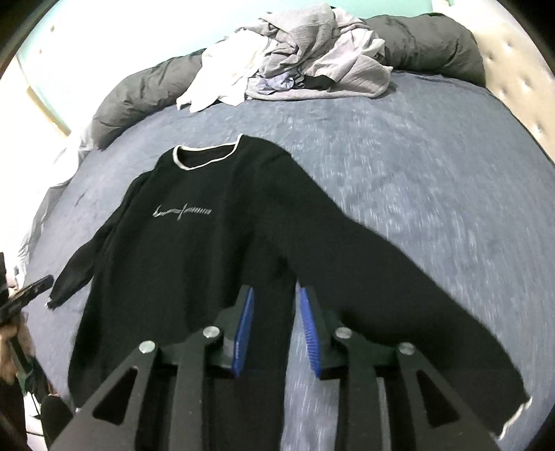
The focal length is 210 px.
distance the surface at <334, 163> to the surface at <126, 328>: 41.8 cm
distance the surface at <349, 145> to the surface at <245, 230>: 23.0 cm
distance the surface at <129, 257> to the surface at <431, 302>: 44.6 cm
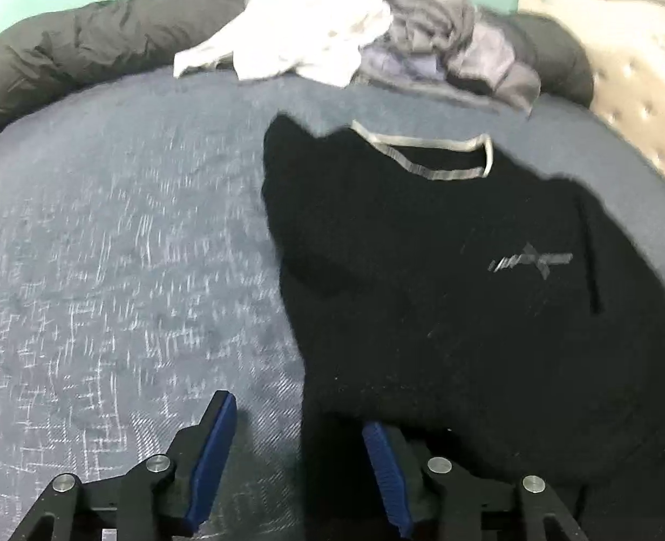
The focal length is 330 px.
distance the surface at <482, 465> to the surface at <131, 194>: 31.2 cm
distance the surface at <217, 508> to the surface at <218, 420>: 5.4 cm
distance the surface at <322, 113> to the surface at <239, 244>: 25.7 cm
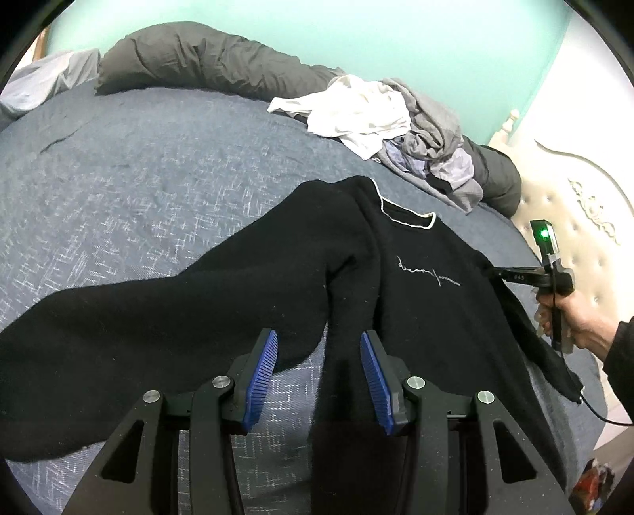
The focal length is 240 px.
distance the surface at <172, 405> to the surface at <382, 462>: 13.2 cm
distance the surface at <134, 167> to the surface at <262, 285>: 24.4 cm
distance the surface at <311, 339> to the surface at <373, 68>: 113.6 cm
